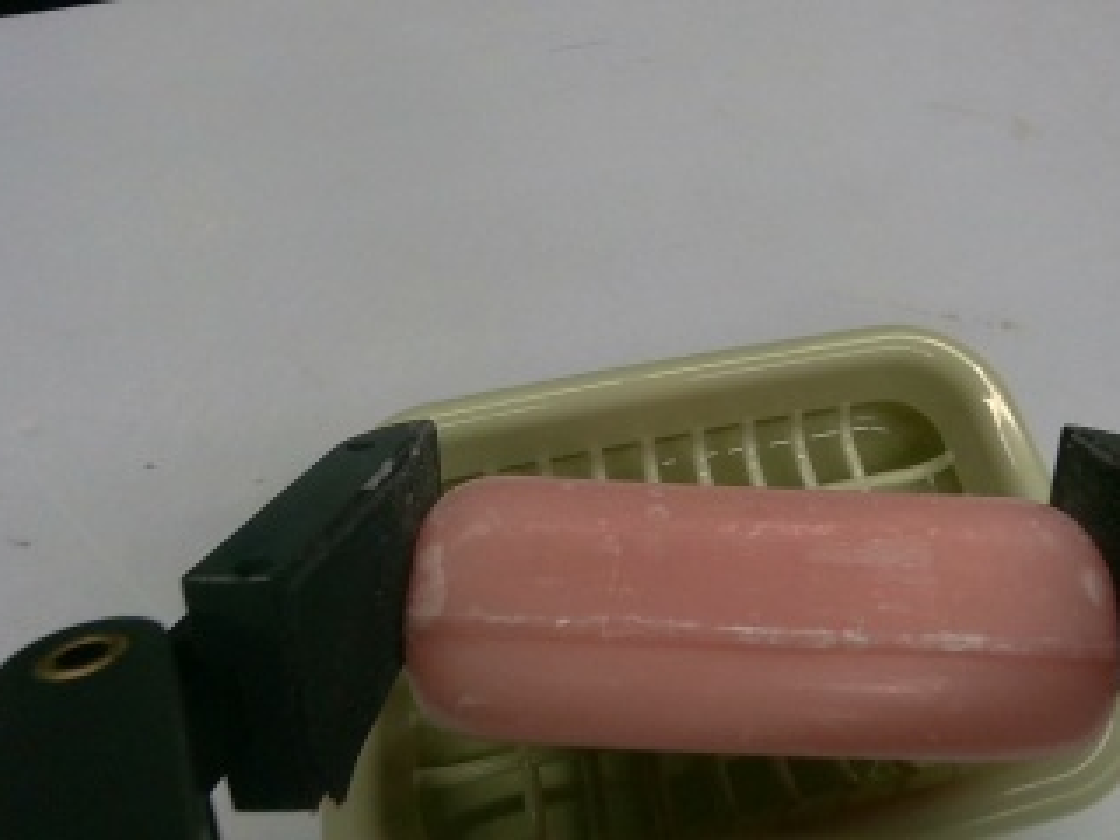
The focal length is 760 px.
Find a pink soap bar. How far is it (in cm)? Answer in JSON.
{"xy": [645, 617], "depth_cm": 7.6}
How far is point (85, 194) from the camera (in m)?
0.20
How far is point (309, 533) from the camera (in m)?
0.07
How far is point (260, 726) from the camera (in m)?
0.07
